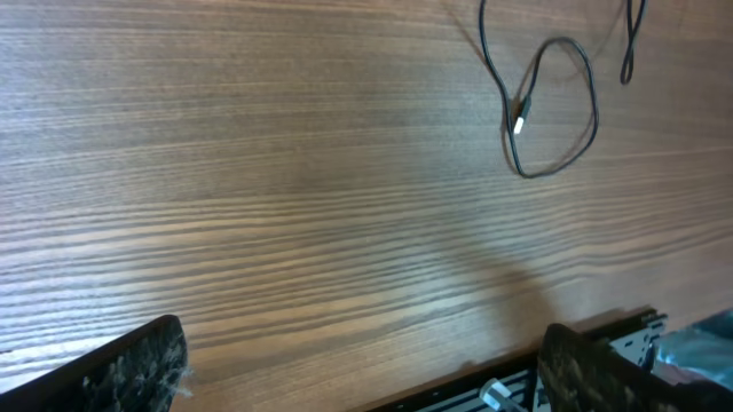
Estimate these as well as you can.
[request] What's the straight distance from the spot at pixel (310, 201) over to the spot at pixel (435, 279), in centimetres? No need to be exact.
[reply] 15 cm
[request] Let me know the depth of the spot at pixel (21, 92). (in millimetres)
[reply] 198 mm
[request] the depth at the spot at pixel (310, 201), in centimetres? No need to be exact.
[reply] 28 cm
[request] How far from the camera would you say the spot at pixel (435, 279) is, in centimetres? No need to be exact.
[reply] 35 cm
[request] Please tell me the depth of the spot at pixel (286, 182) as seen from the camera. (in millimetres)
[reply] 268 mm
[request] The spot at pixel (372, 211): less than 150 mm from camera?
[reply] no
